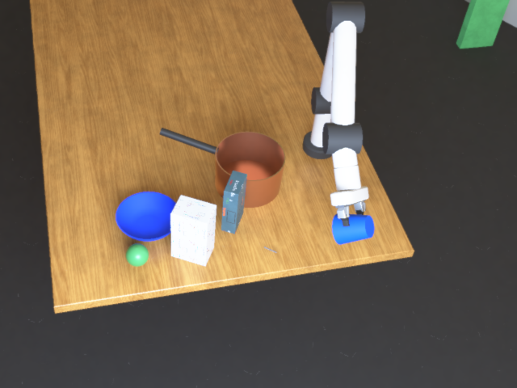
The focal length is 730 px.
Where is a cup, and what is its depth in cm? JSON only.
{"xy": [355, 229], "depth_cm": 182.0}
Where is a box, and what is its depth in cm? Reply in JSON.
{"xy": [193, 229], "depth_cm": 185.1}
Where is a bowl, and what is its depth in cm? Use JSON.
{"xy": [145, 216], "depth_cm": 204.1}
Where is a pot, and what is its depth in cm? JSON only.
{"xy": [246, 159], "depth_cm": 222.3}
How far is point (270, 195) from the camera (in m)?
2.09
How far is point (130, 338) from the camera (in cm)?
251.0
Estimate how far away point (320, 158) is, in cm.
224.6
